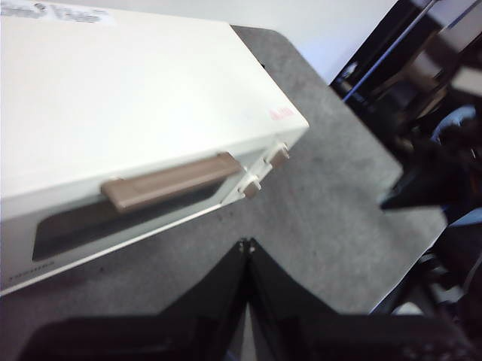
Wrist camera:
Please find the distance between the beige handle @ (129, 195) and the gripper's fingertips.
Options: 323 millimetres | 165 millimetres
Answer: 165 millimetres
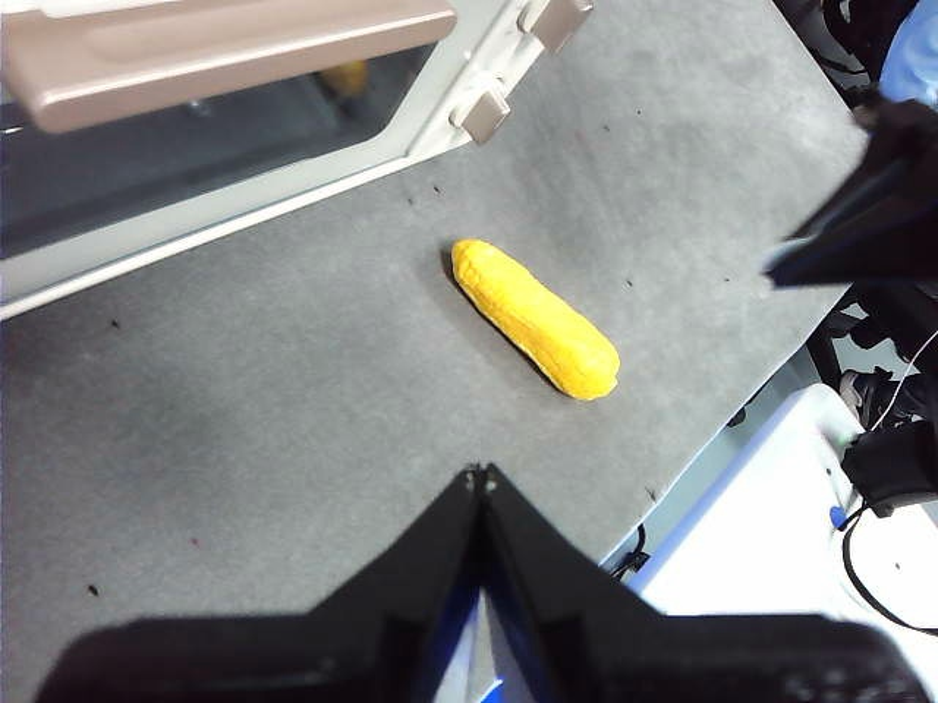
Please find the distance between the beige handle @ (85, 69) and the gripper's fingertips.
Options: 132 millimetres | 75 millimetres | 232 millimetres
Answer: 132 millimetres
